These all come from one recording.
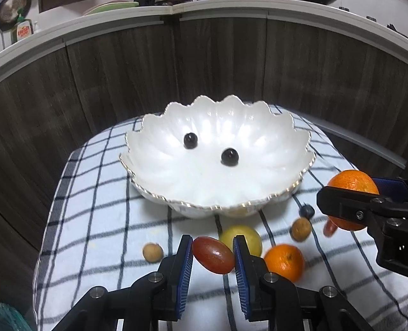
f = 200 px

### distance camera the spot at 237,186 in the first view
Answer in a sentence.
Along the camera's viewing axis, the spot at 237,186 in the first view is 10.9 inches out.

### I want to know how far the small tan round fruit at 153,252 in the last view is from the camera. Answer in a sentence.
The small tan round fruit at 153,252 in the last view appears at a camera distance of 7.7 inches.

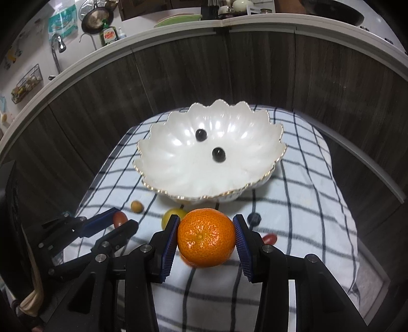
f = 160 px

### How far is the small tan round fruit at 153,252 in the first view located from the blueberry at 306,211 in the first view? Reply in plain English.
Straight-line distance, the small tan round fruit at 153,252 in the first view to the blueberry at 306,211 in the first view: 7.9 inches.

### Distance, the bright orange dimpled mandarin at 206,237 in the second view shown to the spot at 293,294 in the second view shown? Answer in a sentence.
The vector from the bright orange dimpled mandarin at 206,237 in the second view shown to the spot at 293,294 in the second view shown has a length of 6.5 inches.

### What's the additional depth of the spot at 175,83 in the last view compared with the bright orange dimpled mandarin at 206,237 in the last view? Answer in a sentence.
The extra depth of the spot at 175,83 in the last view over the bright orange dimpled mandarin at 206,237 in the last view is 20.0 inches.

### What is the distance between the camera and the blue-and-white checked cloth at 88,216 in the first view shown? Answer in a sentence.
The blue-and-white checked cloth at 88,216 in the first view shown lies at roughly 9.9 inches from the camera.

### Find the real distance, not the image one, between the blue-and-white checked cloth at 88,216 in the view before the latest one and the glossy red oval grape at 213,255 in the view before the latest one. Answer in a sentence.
As the crow flies, the blue-and-white checked cloth at 88,216 in the view before the latest one to the glossy red oval grape at 213,255 in the view before the latest one is 9.3 inches.

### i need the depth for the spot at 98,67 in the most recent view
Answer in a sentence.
The spot at 98,67 in the most recent view sits 14.8 inches from the camera.

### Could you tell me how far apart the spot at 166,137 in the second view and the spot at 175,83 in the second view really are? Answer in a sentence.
The spot at 166,137 in the second view and the spot at 175,83 in the second view are 15.7 inches apart.

